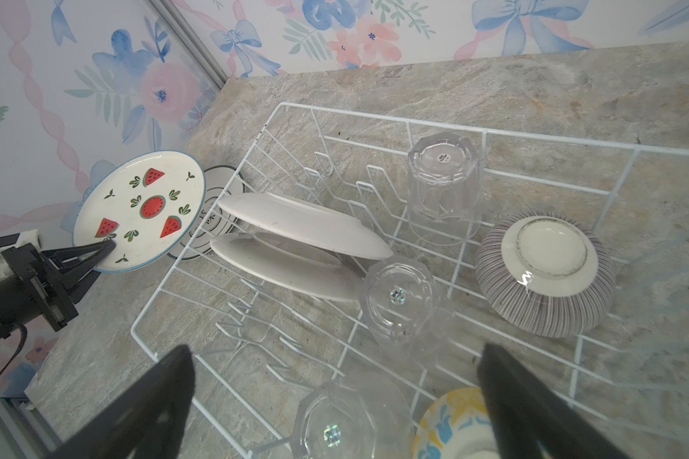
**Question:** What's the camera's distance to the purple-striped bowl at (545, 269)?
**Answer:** 0.247 meters.

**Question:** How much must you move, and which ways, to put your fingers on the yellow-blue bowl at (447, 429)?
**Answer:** Right 0.087 meters / down 0.172 meters / forward 0.068 meters.

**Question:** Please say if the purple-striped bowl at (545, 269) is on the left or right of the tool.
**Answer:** Right.

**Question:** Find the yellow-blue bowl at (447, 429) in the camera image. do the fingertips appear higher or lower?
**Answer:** Higher.

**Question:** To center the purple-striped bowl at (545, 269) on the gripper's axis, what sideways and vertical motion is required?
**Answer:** Right 0.173 meters / down 0.079 meters.

